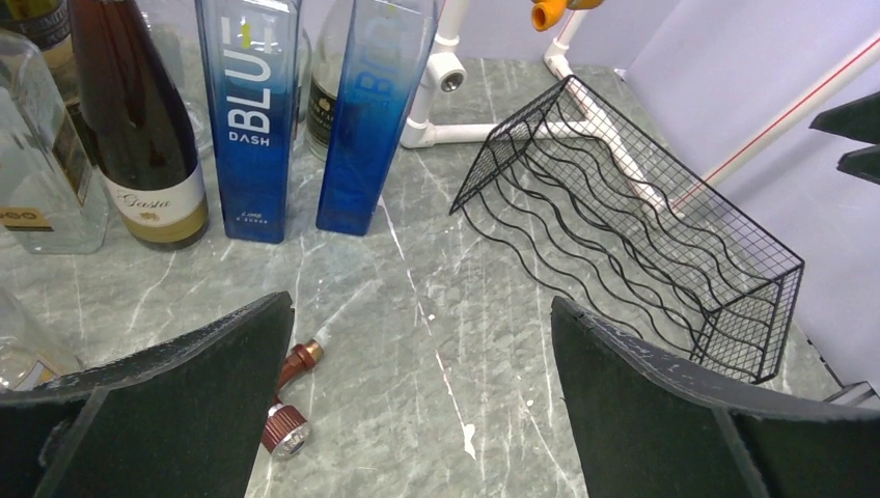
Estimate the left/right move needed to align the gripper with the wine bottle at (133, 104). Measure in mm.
211 mm left
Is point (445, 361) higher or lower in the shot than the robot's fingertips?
Lower
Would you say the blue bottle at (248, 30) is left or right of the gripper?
Left
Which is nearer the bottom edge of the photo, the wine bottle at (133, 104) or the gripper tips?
The gripper tips
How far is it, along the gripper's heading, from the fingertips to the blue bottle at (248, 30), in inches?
7.9 in
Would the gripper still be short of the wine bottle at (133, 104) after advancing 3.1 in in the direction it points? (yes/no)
Yes
